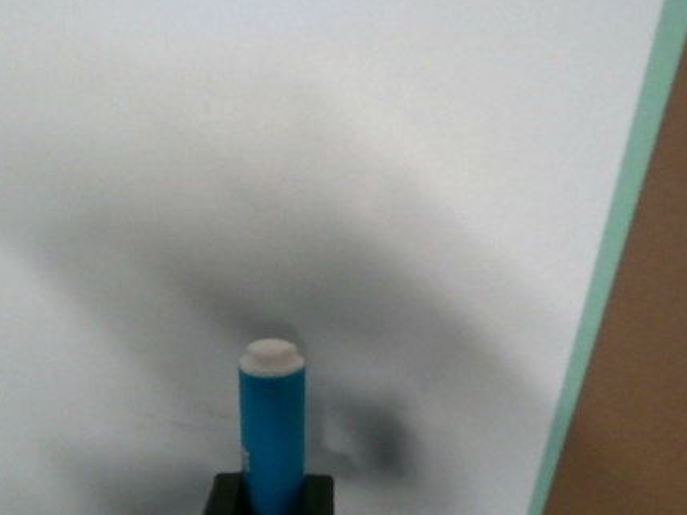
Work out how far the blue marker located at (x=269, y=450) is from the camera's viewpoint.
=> 137mm
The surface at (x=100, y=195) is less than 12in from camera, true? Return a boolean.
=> True
